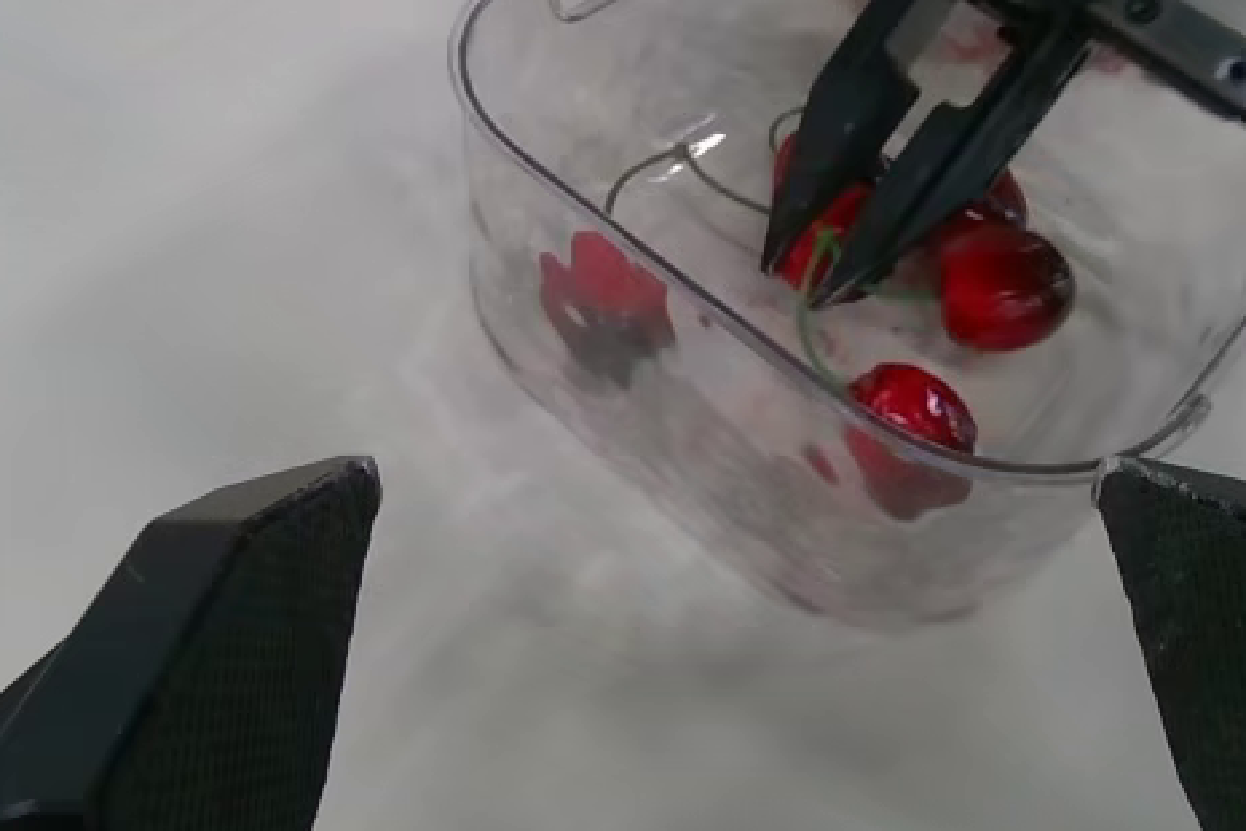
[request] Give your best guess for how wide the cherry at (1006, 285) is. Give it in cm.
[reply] Approx. 3.1 cm
